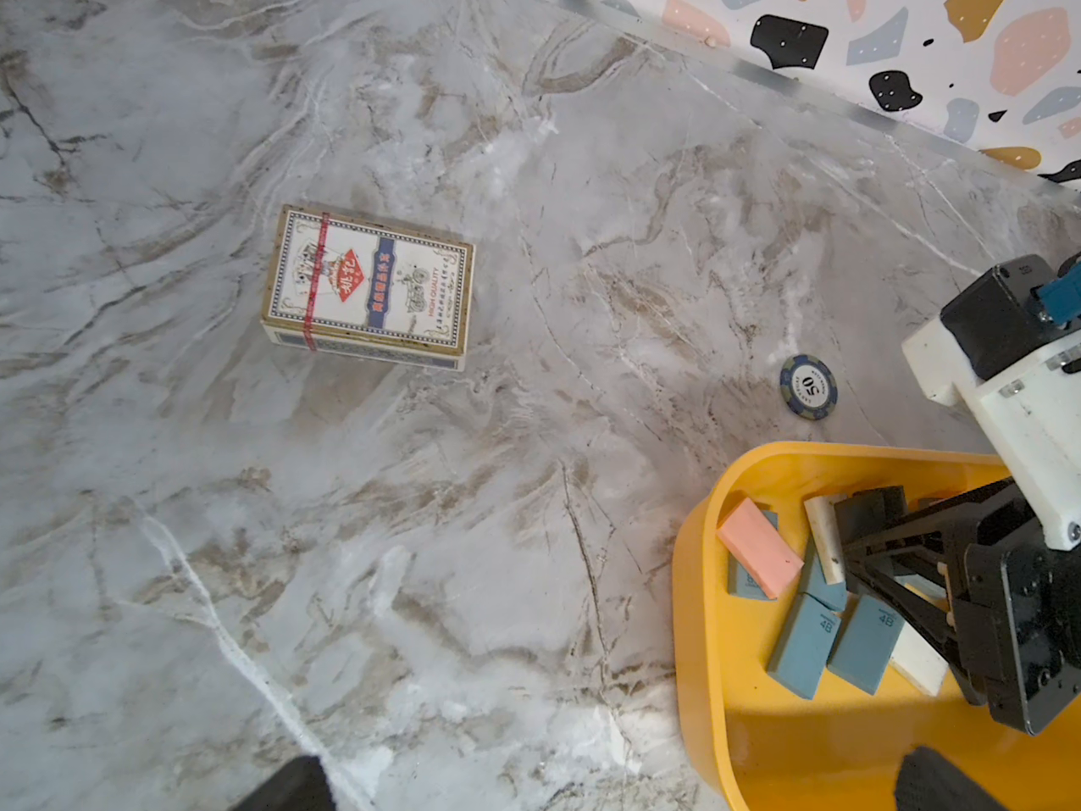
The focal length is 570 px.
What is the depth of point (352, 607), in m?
0.251
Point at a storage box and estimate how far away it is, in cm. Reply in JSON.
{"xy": [366, 286], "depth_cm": 26.8}
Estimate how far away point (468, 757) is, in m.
0.250
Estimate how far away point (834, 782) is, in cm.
29.0
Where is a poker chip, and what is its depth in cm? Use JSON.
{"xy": [806, 379], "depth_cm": 35.3}
